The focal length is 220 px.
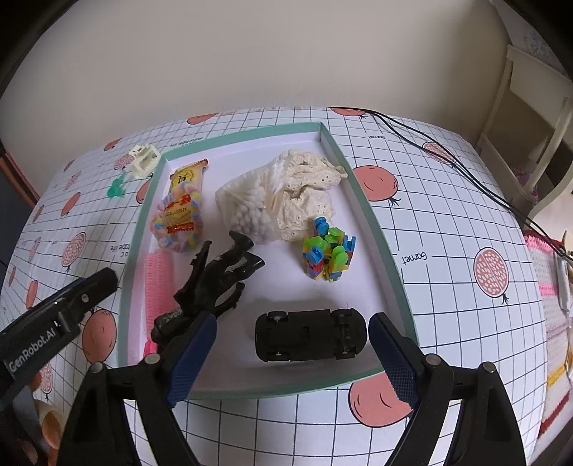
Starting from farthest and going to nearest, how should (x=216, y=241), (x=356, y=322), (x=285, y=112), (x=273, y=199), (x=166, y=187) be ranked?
(x=285, y=112) > (x=166, y=187) > (x=216, y=241) > (x=273, y=199) > (x=356, y=322)

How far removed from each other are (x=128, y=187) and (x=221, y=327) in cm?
28.3

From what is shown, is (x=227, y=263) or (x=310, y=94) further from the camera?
(x=310, y=94)

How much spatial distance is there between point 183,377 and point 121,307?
0.130 m

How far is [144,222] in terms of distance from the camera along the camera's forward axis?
201 millimetres

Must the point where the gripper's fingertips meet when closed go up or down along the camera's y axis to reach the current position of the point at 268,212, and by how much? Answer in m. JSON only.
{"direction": "up", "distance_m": 0.066}

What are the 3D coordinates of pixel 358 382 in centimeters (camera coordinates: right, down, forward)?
(5.1, 9.7, 13.8)

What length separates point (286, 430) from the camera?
0.123 m

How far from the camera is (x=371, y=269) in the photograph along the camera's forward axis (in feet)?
0.591

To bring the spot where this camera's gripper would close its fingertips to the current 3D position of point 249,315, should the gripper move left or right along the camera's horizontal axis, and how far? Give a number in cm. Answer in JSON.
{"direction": "left", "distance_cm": 3.3}

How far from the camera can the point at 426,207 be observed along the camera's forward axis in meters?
0.216

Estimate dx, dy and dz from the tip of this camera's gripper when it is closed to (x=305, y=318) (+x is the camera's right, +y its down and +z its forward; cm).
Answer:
(0.9, 0.6, 0.8)

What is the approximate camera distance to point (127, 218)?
0.776 feet

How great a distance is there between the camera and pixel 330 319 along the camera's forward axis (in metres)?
0.136

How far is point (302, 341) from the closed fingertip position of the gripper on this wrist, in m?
0.020

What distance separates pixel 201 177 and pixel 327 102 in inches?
12.89

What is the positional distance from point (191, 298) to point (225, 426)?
104mm

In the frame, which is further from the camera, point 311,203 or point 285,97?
point 285,97

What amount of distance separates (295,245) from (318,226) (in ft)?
0.141

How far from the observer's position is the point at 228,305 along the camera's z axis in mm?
163

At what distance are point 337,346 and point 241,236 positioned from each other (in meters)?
0.099

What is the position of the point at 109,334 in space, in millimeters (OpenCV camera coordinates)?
(-189, 85, 160)

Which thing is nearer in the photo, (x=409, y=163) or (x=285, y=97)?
(x=409, y=163)

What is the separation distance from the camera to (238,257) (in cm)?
15.1

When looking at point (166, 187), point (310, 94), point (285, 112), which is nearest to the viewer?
point (166, 187)

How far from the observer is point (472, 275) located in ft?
0.560

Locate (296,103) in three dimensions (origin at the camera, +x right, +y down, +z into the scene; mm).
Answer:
(14, -315, 390)
